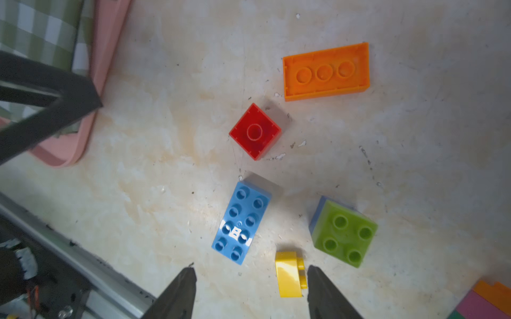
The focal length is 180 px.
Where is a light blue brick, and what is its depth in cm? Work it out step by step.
Position in the image: (251, 198)
Edge pixels: (225, 255), (256, 186)
Size in the image = √((256 - 225)² + (255 - 186)²) = 76 px
Real size ≈ 6.6 cm
Depth = focal length · real size / size in the image = 180 · 6.6 / 76 = 15.6 cm
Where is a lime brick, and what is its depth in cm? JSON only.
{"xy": [343, 231], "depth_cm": 12.2}
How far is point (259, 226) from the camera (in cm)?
17.4
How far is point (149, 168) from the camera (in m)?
0.197
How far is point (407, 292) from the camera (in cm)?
14.7
